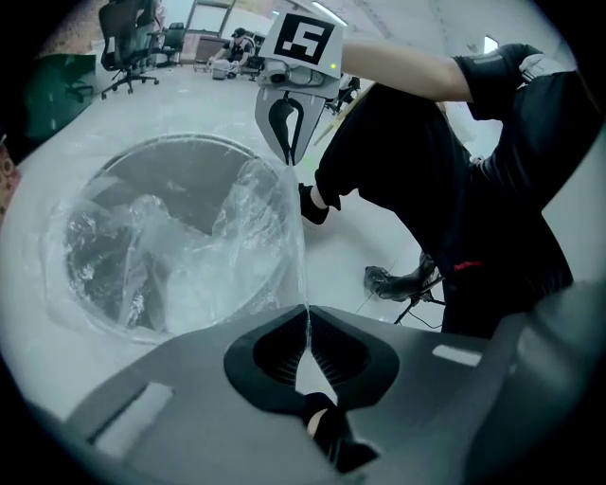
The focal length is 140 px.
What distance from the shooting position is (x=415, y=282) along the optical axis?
43.0 cm

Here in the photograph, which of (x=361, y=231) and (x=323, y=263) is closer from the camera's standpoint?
(x=323, y=263)

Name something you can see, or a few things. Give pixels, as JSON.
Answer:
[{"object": "bag film", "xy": [275, 236]}]

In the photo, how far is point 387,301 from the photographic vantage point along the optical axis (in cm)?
57.7

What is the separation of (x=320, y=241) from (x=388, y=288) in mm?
326

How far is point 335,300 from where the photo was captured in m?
0.47

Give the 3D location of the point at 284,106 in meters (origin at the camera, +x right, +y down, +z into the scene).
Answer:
(-0.032, -0.200, 0.171)

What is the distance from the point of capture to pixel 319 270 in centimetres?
49.5

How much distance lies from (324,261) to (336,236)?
14.4 cm

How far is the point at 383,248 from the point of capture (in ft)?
2.41

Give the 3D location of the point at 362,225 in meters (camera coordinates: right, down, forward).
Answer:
(0.302, -0.065, 0.728)

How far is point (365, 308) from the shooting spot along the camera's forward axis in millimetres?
507

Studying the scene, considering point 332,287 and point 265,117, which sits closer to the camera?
point 265,117

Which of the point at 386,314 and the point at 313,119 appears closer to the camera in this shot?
the point at 313,119

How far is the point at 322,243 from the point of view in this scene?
1.816 feet

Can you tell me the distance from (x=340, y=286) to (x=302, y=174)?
57.5cm

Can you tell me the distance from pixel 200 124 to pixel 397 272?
52.24 inches

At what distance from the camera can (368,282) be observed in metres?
0.55
